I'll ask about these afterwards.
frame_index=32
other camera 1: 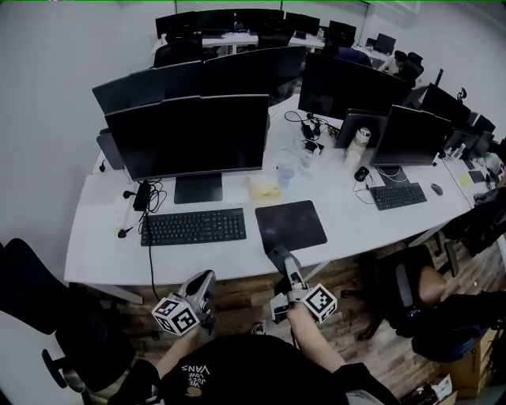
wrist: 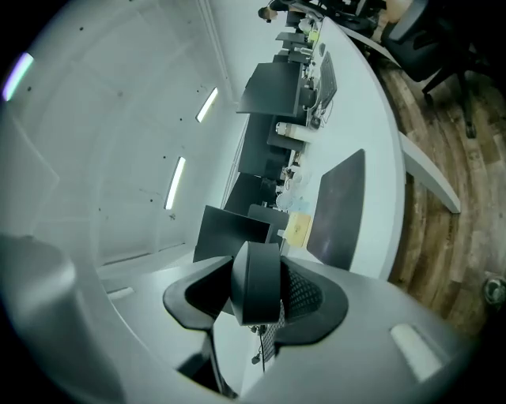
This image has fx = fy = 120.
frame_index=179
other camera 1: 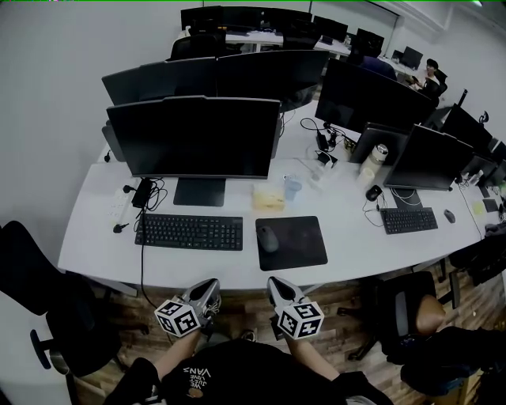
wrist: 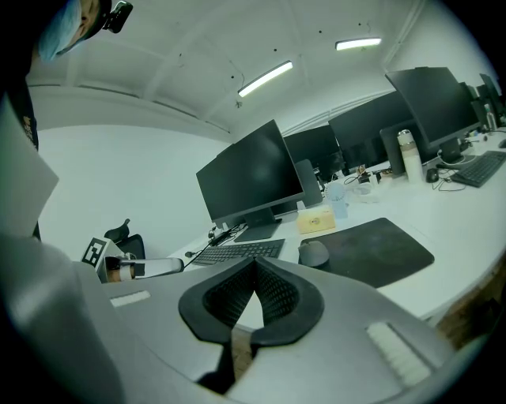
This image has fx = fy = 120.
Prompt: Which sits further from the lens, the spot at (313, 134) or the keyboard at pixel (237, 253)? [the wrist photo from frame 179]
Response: spot at (313, 134)

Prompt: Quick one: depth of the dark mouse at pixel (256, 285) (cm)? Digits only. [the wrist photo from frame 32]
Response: 6.3

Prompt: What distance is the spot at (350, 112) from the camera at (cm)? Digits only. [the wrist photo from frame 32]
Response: 23.7

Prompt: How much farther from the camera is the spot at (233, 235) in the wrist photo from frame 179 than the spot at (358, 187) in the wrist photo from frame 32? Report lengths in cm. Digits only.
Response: 47.0

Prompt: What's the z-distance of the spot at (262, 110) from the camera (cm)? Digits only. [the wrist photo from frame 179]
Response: 287.7

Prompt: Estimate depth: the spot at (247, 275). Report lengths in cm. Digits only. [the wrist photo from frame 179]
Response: 8.9

